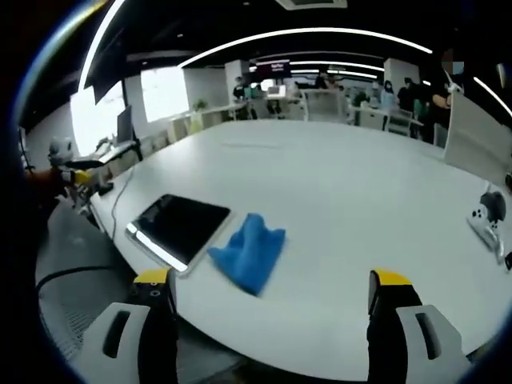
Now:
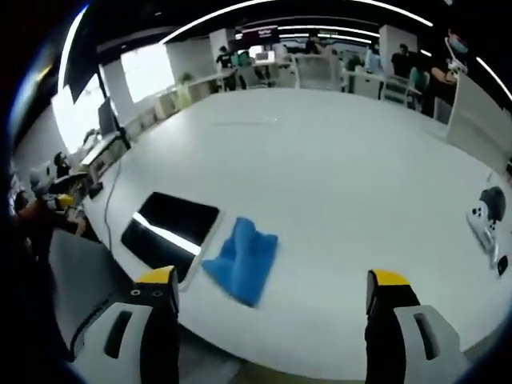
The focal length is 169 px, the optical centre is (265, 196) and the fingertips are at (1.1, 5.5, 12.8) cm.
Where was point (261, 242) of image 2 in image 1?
[269, 236]
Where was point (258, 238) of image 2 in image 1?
[266, 232]
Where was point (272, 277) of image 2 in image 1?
[278, 267]
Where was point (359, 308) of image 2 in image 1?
[361, 307]
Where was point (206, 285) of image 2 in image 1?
[209, 273]
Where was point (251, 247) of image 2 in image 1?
[260, 238]
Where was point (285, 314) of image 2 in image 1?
[289, 305]
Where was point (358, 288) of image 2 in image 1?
[361, 286]
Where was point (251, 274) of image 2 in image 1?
[258, 261]
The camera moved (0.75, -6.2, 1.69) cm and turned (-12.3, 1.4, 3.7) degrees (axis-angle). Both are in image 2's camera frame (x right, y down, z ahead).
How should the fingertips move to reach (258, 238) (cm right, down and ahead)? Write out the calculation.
Match in image 1: (266, 232)
Lens distortion: small
Corrected for the turn = (266, 232) rotated by (12.3, -1.4, -3.7) degrees = (263, 195)
Disparity in y = 195 - 238 = -43 px
Pixels from centre = 195 - 196 = -1 px
Depth = (focal length * move down - pixels from centre * move ahead) / disparity = (169 * (-6.2) - (-1) * 1.69) / (-43) = (-1047.8 - (-1.69)) / (-43) = -1046.11 / (-43) = 24.3 cm
Right of the camera: about -1.1 cm
Down from the camera: about 6.2 cm
Offset = (right, down, depth) - fingertips = (-1.1, 6.2, 24.3) - (1.1, 5.5, 12.8) = (-2.2, 0.7, 11.5) cm
Between the fingers? no
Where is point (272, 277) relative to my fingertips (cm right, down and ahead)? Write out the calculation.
Match in image 1: (278, 267)
Lens distortion: small
Corrected for the turn = (278, 267) rotated by (12.3, -1.4, -3.7) degrees = (276, 226)
Disparity in y = 226 - 277 = -51 px
Pixels from centre = 226 - 196 = 30 px
Depth = (focal length * move down - pixels from centre * move ahead) / disparity = (169 * (-6.2) - 30 * 1.69) / (-51) = (-1047.8 - 50.7) / (-51) = -1098.5 / (-51) = 21.5 cm
Right of the camera: about 1.0 cm
Down from the camera: about 11.2 cm
Offset = (right, down, depth) - fingertips = (1.0, 11.2, 21.5) - (1.1, 5.5, 12.8) = (-0.1, 5.7, 8.7) cm
Between the fingers? no
